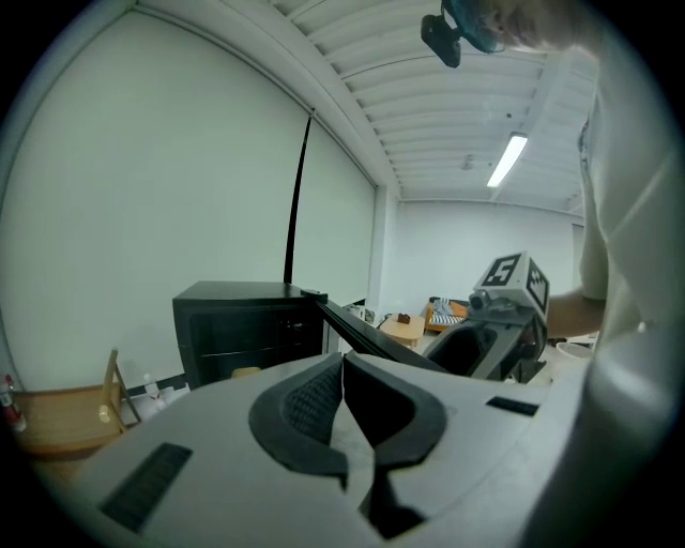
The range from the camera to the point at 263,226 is 1.023 metres.
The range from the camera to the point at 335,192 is 1.647 metres.
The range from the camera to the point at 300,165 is 1.182 metres.
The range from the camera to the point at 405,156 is 2.115 metres.
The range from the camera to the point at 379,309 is 2.809 metres.
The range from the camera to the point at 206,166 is 0.618 metres.
